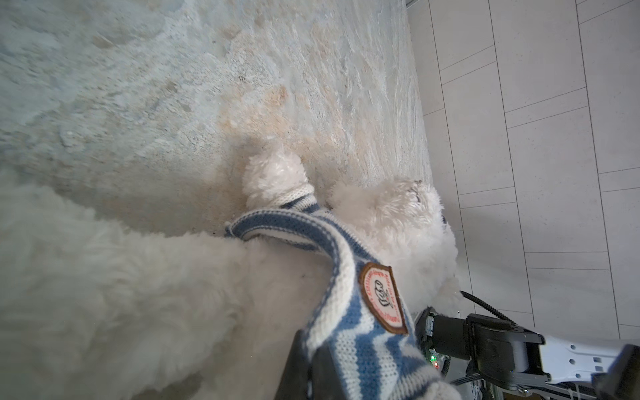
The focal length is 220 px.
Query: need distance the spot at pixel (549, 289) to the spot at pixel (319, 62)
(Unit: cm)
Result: That's roughly 73.6cm.
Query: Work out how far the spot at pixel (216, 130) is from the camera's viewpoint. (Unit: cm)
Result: 16.2cm from the camera.
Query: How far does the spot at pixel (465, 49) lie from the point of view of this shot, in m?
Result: 0.590m.
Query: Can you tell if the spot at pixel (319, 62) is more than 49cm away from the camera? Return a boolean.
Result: False
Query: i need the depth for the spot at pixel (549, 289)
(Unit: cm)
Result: 55.1cm or so.
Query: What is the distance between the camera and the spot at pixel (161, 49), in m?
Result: Its depth is about 0.141m.
